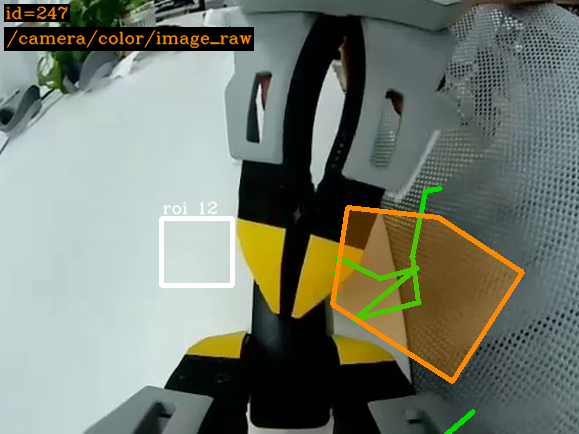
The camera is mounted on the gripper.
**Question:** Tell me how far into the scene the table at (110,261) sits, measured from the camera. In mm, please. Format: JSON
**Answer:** {"value_mm": 149}

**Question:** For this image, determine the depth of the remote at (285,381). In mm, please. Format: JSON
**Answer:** {"value_mm": 94}

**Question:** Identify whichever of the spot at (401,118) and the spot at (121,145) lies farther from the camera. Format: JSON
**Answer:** {"value": "spot at (121,145)"}

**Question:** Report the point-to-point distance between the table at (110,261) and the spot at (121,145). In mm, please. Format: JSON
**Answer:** {"value_mm": 151}

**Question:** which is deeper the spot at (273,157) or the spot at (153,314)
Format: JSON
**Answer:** {"value": "spot at (153,314)"}

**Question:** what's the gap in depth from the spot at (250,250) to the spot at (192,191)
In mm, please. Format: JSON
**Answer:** {"value_mm": 88}

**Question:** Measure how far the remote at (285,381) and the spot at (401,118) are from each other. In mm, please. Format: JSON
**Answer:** {"value_mm": 112}

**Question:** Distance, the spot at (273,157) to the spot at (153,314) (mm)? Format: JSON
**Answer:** {"value_mm": 118}

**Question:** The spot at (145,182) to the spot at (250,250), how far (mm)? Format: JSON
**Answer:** {"value_mm": 151}

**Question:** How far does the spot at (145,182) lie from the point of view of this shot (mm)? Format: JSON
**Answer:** {"value_mm": 195}

